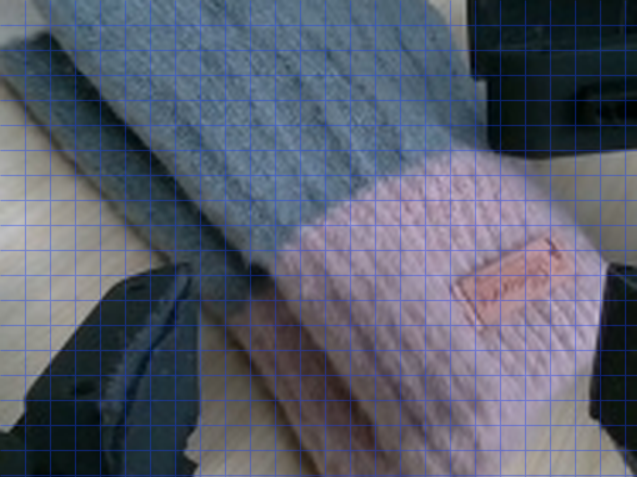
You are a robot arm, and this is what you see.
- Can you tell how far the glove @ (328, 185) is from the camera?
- about 5.9 in
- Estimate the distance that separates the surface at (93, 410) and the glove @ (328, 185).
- about 3.5 in
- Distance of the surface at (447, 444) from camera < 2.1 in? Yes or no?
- no
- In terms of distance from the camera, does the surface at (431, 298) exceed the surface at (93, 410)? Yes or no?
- yes
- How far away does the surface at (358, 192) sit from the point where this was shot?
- about 5.9 in
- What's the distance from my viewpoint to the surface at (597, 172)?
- about 10.3 in
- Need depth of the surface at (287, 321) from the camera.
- about 5.4 in
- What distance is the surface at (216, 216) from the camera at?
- about 5.4 in
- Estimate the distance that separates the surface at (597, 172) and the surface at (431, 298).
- about 5.8 in
